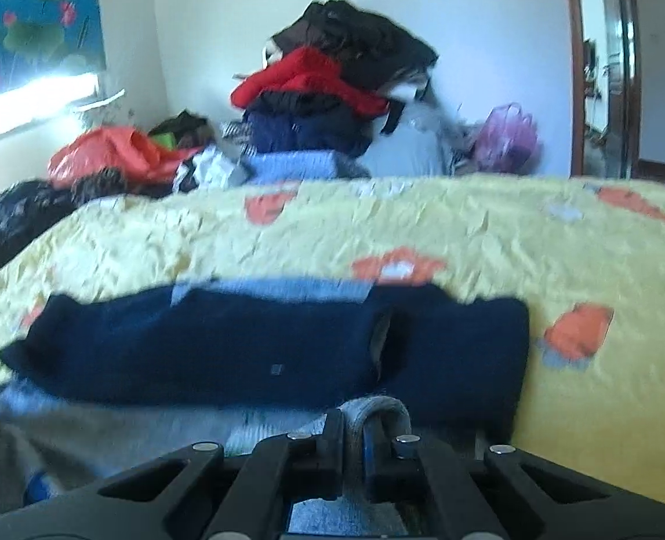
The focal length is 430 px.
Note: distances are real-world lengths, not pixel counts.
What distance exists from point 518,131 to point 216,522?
2.173 metres

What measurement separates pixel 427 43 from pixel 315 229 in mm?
2027

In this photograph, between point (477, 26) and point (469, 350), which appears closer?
point (469, 350)

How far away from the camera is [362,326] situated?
30.3 cm

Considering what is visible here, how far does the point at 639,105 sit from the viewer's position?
294.4 cm

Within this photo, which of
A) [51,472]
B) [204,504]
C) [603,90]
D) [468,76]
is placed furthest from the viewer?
[603,90]

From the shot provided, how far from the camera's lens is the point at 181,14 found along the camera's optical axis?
100.24 inches

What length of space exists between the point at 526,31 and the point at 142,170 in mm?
2007

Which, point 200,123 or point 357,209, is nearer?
point 357,209

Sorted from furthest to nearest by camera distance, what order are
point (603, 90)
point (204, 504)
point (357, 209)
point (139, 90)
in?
point (603, 90) > point (139, 90) > point (357, 209) > point (204, 504)

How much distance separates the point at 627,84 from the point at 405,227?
3978 mm

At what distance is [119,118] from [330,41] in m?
1.267

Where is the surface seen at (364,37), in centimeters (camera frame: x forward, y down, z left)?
(187.1, -113.1, -14.0)

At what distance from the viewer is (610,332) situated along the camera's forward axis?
286 millimetres

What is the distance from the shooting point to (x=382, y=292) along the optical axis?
1.203 feet

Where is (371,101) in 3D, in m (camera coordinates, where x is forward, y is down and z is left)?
(1.884, -0.783, -0.169)

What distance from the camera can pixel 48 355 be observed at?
336mm

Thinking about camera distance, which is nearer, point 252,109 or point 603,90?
point 252,109

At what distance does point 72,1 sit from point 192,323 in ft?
9.163

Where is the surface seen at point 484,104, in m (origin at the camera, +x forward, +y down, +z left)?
(2.146, -0.929, -0.812)

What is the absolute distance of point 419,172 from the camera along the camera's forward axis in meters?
1.845

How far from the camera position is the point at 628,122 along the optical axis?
3122 millimetres

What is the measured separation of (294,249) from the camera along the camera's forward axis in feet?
1.741
